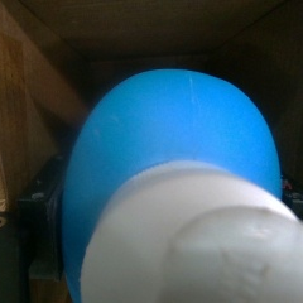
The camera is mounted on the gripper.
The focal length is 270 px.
Operator: Is the camera more than 15 centimeters away from the box seen at <4, 126>? Format: JSON
Robot: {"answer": false}
Operator: Estimate how far from the lens pixel <44, 217> is. In cm, please. A rough figure will do. Format: JSON
Robot: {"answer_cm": 7}
Operator: Distance of pixel <6, 110> from the lens? In cm, please. A rough figure will do. Format: JSON
Robot: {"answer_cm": 7}
Operator: Calculate the distance from pixel <32, 174> to the box seen at <4, 126>. In cm, please. A rough figure will do. Format: JSON
Robot: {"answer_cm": 2}
Operator: Please give distance of pixel <6, 110> from pixel <19, 56>. In cm, please. A rough figure will do. Format: JSON
Robot: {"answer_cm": 2}
Operator: Estimate the real-world distance between pixel <5, 56> and pixel <35, 224>. In cm, please. A rough figure will do. Format: JSON
Robot: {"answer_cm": 4}
Operator: Pixel <5, 56> — depth? In cm, please. A rough figure will do. Format: JSON
Robot: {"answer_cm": 7}
